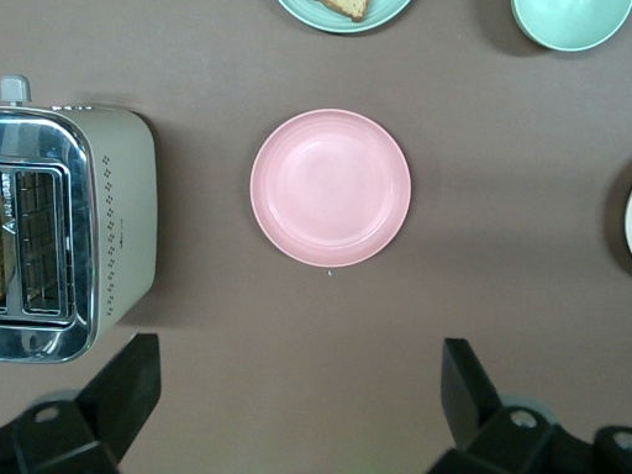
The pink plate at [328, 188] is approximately 20 centimetres in width.
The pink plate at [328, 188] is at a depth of 61 centimetres.
